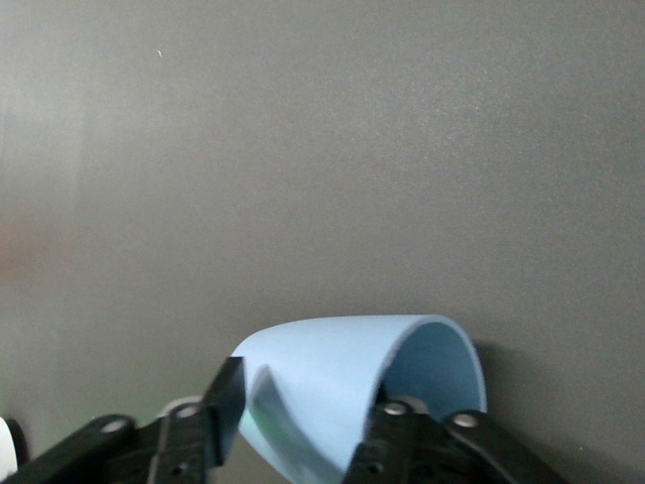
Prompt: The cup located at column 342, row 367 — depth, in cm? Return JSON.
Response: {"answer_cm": 13.1}

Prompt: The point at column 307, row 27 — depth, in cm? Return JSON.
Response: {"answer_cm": 23.6}

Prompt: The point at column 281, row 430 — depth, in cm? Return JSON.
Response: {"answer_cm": 13.8}

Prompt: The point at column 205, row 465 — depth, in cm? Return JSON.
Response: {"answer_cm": 8.8}

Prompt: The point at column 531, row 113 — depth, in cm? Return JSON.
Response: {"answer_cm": 16.1}

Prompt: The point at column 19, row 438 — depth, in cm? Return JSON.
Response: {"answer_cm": 49.5}

